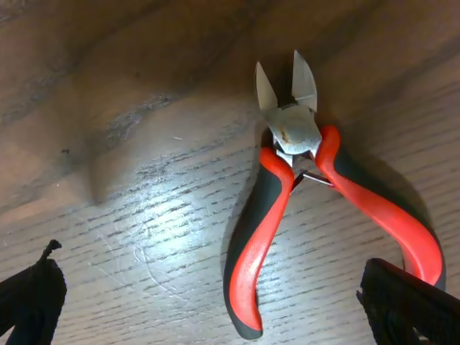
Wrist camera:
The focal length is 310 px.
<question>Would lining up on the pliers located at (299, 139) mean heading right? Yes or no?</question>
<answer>Yes</answer>
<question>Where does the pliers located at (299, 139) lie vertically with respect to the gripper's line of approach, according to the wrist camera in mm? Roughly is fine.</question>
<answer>Up by 41 millimetres</answer>
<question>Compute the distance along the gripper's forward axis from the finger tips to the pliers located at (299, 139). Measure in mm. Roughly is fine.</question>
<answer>16 millimetres</answer>
